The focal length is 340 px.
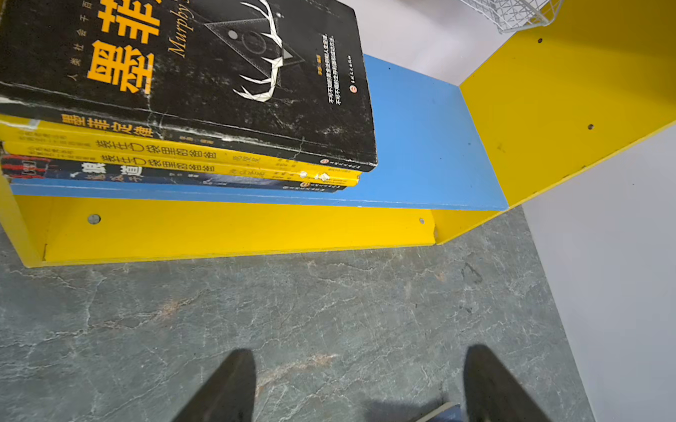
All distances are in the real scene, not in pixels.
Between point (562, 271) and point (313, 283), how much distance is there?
0.57m

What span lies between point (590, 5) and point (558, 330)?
20.89 inches

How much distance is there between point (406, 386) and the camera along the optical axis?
1.436ft

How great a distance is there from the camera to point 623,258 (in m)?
0.61

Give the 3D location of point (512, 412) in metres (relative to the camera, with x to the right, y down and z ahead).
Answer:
(0.036, 0.038, 0.071)

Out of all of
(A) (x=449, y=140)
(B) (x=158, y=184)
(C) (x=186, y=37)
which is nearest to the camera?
(C) (x=186, y=37)

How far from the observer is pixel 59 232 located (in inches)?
12.26

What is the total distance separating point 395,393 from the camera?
0.43 metres

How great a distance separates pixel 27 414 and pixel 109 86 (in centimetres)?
25.0

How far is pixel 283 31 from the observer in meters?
0.24

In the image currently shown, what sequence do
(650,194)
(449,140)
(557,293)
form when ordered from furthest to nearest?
(557,293), (650,194), (449,140)

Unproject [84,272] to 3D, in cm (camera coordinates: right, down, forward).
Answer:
(-22.6, 5.0, 31.9)

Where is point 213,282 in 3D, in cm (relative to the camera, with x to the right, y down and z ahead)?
(-12.9, 6.8, 37.0)

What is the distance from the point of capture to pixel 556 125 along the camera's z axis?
396 millimetres

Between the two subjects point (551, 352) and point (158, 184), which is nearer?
point (158, 184)

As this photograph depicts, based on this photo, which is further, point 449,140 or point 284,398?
point 449,140

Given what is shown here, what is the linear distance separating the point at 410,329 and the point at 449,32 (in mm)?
453

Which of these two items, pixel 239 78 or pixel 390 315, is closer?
pixel 239 78

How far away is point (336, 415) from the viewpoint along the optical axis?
1.260ft

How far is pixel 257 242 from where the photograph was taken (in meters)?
0.40

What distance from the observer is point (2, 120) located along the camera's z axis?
6.07 inches

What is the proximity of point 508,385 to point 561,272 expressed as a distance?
75.8 cm

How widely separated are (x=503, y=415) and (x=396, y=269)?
0.43 meters
